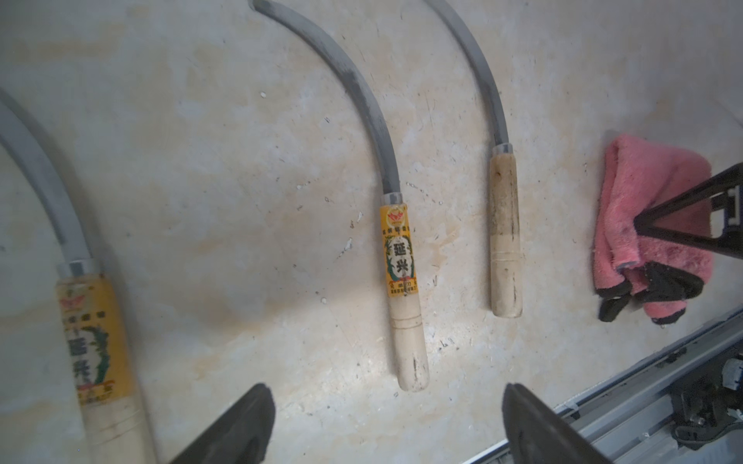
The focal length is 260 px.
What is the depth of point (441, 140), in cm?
21.3
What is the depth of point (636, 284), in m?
0.25
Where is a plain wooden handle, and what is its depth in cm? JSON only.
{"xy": [507, 256], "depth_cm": 20.9}
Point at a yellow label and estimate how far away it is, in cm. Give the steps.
Position in the image: (396, 227)
Edges: (391, 205), (403, 295)
Apparent span = √((403 − 391)² + (295 − 205)²) = 91 px
Real span ≈ 6.0 cm
Distance from the camera = focal length × real span ÷ apparent span = 260 × 6.0 ÷ 91 = 17.1 cm
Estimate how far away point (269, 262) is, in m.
0.17
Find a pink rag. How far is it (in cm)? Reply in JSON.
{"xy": [651, 171], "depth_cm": 23.8}
